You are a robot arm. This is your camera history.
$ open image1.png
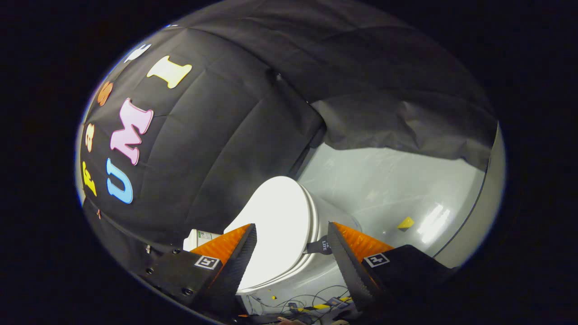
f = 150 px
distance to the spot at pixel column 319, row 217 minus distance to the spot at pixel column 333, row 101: -40.3 centimeters
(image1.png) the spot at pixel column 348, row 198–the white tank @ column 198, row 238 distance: 74.2 centimeters
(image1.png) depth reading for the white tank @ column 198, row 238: 45.9 centimeters
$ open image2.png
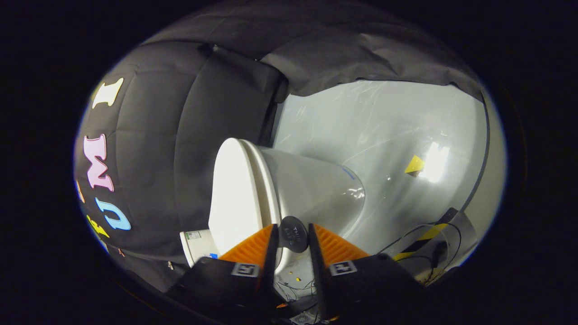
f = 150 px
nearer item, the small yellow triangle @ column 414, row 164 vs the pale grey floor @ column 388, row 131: the small yellow triangle
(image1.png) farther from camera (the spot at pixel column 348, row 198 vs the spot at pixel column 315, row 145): the spot at pixel column 315, row 145
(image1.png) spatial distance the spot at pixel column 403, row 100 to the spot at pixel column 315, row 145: 68.2 centimeters
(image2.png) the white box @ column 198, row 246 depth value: 39.3 centimeters
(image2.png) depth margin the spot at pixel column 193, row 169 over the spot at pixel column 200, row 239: 20.7 centimeters
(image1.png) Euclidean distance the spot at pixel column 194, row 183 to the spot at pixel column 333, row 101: 92.2 centimeters
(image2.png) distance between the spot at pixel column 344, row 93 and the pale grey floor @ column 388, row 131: 27.9 centimeters
